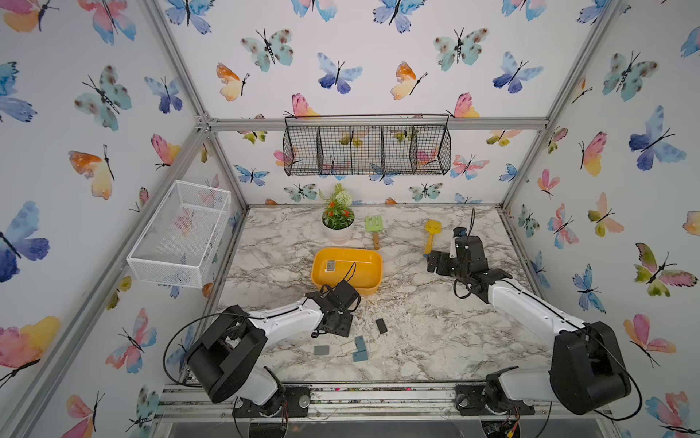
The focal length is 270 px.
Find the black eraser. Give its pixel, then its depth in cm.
(380, 322), 89.3 cm
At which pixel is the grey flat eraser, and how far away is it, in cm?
(317, 349), 84.3 cm
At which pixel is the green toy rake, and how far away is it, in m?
(375, 225), 1.165 m
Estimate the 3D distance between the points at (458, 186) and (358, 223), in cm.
46.1
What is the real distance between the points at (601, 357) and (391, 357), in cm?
51.7
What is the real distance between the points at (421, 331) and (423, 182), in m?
0.624
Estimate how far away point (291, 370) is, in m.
0.816
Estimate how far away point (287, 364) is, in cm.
82.2
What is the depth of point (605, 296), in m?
0.785
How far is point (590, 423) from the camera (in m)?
0.741
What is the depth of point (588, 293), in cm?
81.5
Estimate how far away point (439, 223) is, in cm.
117.2
